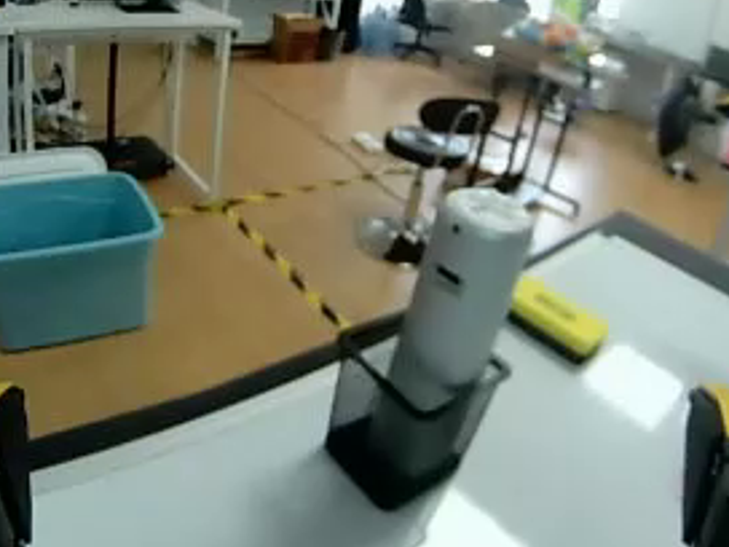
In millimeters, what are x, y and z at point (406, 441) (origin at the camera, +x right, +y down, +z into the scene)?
(22, 93, 304)

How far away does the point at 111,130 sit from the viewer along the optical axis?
227.4 cm

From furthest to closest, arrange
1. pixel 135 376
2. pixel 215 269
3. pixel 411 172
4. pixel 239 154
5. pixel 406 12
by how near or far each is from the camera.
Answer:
1. pixel 406 12
2. pixel 411 172
3. pixel 239 154
4. pixel 215 269
5. pixel 135 376

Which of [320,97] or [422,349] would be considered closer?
[422,349]

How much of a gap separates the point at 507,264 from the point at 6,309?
1.365 meters

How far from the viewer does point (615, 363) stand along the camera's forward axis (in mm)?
504

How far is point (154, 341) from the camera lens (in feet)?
4.973

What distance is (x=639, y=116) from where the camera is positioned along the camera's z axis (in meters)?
4.822

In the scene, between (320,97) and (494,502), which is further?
(320,97)

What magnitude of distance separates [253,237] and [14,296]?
989 millimetres

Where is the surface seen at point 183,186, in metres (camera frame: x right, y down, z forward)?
(-0.767, -0.350, 2.305)

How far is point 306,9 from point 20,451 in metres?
5.173

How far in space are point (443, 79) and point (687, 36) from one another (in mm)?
2259

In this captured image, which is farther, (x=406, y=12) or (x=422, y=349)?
(x=406, y=12)

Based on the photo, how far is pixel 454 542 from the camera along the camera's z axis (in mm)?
328

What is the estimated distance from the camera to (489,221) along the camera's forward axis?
256mm

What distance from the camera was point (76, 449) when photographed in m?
0.326

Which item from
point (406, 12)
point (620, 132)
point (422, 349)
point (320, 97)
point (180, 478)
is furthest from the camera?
point (406, 12)

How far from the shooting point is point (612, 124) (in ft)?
14.887

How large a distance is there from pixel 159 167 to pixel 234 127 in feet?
2.525

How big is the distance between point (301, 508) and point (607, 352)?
33.3 cm

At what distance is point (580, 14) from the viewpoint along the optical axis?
211.9 centimetres

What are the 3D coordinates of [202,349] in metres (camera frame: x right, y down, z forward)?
(-0.446, 0.225, 1.538)
